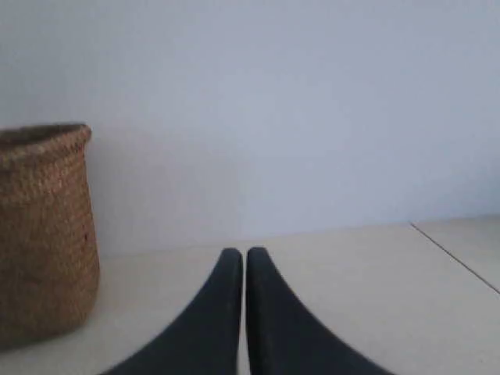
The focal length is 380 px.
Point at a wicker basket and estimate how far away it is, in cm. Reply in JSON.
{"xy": [46, 226], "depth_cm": 45.3}
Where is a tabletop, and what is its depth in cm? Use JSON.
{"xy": [457, 253], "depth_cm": 60.4}
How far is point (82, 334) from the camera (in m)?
0.500
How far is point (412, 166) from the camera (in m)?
0.683
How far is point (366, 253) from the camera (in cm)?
62.9
